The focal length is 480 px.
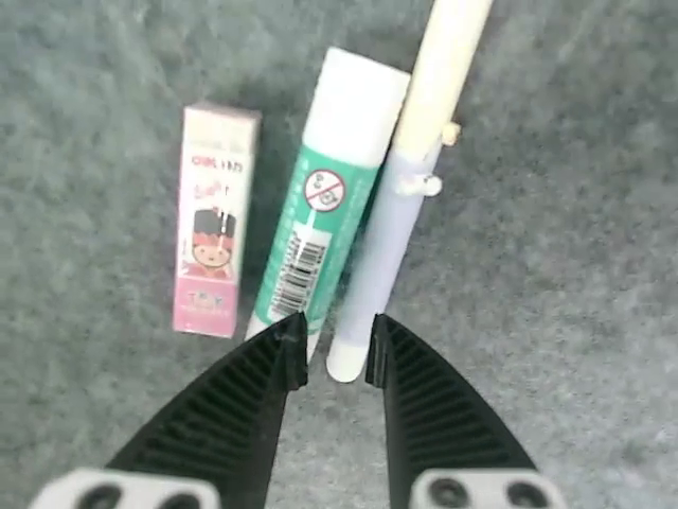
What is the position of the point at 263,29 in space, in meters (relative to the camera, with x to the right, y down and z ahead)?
(-0.021, -0.055, 0.116)

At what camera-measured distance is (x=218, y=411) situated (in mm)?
94

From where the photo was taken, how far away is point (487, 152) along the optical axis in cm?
12.9

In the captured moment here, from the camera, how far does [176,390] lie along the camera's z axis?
15.9cm

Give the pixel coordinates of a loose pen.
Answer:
(408, 180)

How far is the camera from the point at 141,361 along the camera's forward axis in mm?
154

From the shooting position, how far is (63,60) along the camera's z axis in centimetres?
11.9

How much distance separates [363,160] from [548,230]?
0.199 ft

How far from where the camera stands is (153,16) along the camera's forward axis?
0.378 ft

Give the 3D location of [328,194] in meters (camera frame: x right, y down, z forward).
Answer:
(-0.005, -0.015, 0.118)

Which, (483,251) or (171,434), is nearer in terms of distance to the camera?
(171,434)

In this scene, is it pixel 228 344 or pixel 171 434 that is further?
pixel 228 344

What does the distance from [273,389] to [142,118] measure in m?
0.077

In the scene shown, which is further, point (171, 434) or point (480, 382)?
point (480, 382)

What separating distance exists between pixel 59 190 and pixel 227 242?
0.167ft

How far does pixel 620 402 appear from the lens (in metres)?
0.164

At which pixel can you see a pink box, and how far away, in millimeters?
(214,217), 120 millimeters

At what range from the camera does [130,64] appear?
0.392 feet

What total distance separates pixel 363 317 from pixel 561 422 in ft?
0.276

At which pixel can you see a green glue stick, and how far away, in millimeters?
(329, 191), 117 millimeters
